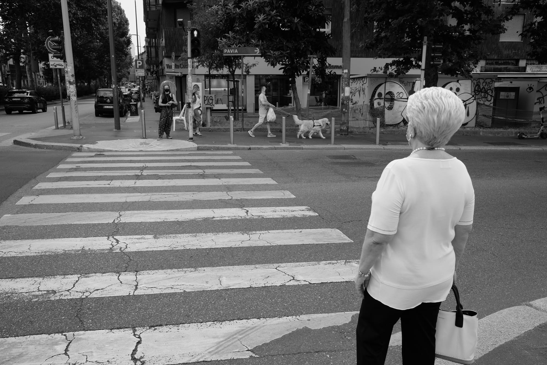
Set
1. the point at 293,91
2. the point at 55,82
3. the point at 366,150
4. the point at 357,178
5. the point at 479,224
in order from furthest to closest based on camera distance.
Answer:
the point at 55,82, the point at 293,91, the point at 366,150, the point at 357,178, the point at 479,224

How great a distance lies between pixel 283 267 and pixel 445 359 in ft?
8.38

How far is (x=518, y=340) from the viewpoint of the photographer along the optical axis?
348 cm

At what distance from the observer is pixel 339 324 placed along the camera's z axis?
145 inches

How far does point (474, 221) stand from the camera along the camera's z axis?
6633 mm

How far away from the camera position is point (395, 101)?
20688 mm

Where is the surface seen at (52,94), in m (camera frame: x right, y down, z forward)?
(-25.12, -9.99, 49.31)

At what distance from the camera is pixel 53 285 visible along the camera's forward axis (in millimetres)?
4324

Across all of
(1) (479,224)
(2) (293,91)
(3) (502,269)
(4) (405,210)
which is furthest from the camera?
(2) (293,91)

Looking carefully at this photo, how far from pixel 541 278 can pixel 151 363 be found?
162 inches

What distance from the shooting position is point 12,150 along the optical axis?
13.3 meters

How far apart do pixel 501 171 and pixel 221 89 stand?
77.4 ft

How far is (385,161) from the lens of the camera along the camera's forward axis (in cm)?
1241

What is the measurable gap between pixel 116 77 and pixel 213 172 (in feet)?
35.2

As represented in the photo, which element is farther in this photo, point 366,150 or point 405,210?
point 366,150

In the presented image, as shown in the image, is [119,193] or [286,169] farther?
[286,169]

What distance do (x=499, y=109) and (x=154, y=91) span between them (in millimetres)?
36879

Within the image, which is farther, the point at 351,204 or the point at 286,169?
the point at 286,169

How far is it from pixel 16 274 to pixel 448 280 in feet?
14.1

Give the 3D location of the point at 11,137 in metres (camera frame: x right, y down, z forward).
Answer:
(-10.04, -1.71, 16.62)

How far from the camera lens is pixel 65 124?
19.6 meters

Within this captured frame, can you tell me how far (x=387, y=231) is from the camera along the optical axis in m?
2.15

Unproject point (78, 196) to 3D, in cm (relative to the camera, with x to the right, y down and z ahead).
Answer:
(-348, 24, 775)
